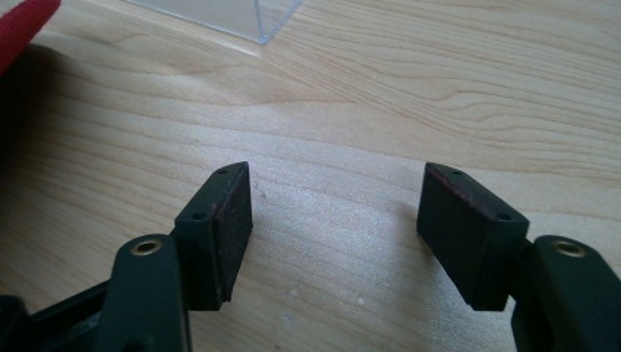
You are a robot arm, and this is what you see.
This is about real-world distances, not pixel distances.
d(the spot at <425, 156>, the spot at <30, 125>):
6.2 inches
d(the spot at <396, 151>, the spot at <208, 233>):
3.2 inches
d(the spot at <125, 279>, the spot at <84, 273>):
2.4 inches
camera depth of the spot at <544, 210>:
4.3 inches
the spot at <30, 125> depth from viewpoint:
5.0 inches
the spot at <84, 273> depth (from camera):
3.9 inches
